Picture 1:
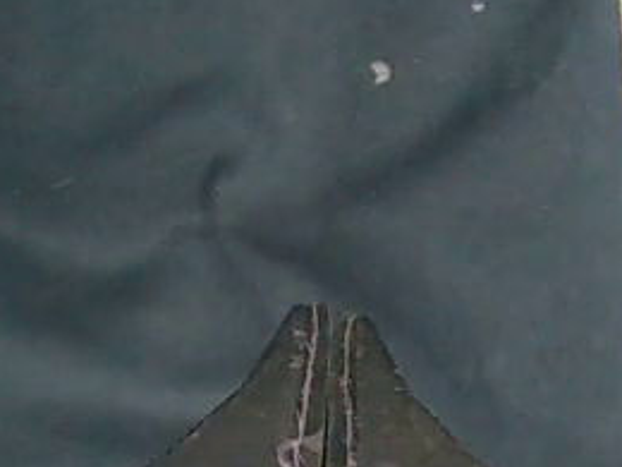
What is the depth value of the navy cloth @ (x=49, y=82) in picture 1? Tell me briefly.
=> 7 in from the camera.
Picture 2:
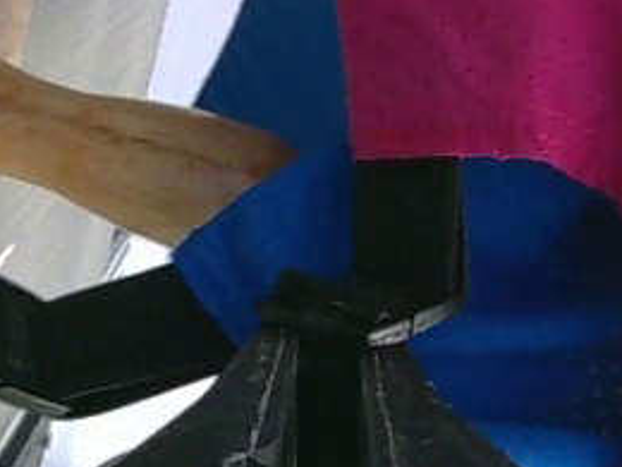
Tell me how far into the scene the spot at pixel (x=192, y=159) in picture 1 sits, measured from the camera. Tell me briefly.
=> Estimated at 8 in.
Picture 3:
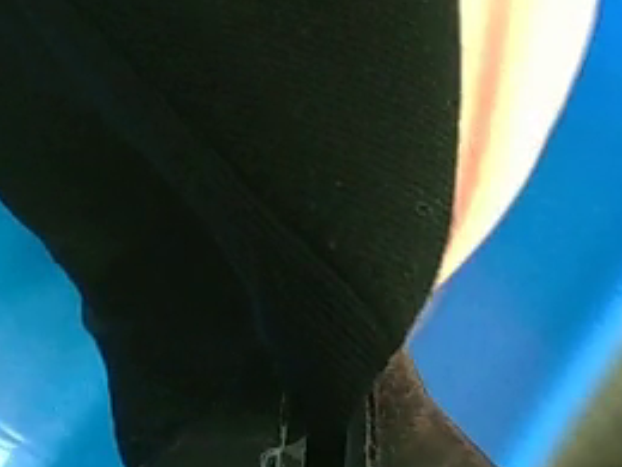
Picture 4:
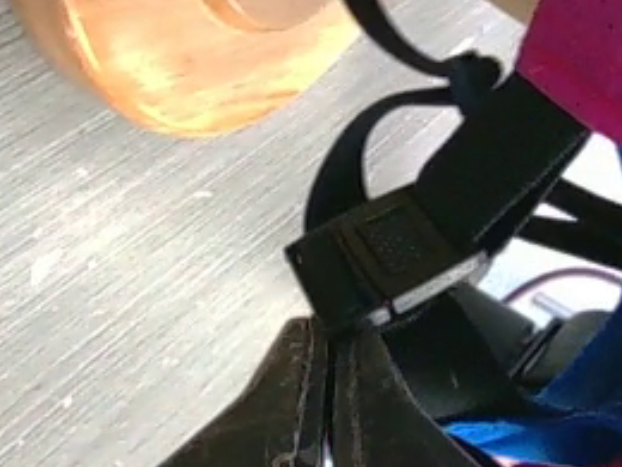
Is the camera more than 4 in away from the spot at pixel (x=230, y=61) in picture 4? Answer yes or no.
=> yes
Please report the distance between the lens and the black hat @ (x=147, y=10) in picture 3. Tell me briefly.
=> 4 in from the camera.
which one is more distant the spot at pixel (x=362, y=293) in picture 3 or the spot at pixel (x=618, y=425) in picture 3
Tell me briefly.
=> Looks like the spot at pixel (x=618, y=425) in picture 3.
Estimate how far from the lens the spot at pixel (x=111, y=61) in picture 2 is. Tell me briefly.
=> Around 21 in.
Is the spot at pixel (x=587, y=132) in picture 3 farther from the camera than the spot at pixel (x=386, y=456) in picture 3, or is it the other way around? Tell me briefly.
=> The spot at pixel (x=587, y=132) in picture 3 is further away.
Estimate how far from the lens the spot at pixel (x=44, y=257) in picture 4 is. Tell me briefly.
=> Close to 10 in.
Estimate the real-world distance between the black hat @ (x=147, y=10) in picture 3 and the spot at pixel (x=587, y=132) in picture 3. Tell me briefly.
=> I get 12 in.
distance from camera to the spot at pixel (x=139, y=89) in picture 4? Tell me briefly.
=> 8 in, roughly.
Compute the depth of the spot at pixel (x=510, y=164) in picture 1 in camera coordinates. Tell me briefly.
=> About 8 in.
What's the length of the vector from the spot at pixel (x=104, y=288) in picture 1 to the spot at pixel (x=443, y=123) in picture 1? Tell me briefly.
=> Just about 3 in.
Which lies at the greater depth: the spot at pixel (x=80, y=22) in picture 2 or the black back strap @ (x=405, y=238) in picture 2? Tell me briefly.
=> My answer is the spot at pixel (x=80, y=22) in picture 2.
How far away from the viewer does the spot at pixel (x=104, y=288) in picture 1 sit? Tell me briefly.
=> Estimated at 8 in.
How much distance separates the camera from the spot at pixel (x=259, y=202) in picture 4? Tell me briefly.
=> Approximately 13 in.
